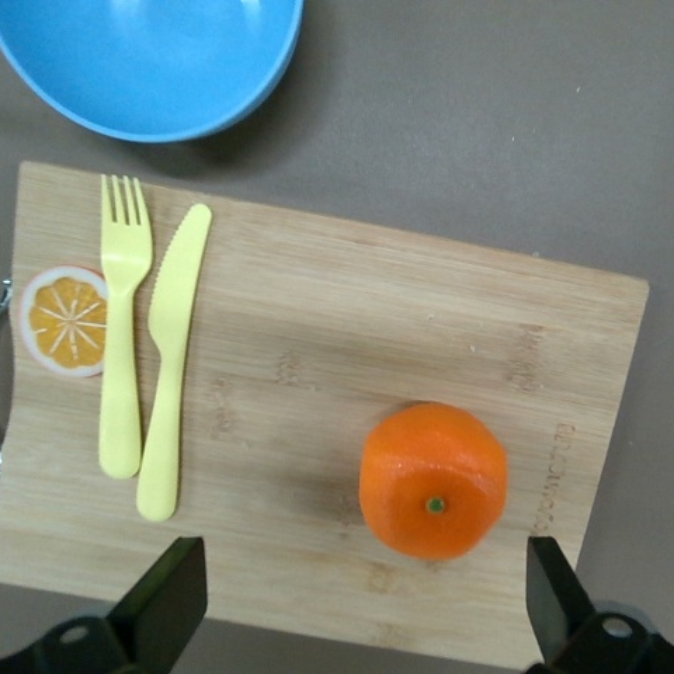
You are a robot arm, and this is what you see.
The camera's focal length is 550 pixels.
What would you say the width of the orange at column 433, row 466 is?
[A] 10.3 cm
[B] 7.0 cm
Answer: [B] 7.0 cm
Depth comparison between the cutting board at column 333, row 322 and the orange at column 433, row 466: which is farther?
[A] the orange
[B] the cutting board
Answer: [B] the cutting board
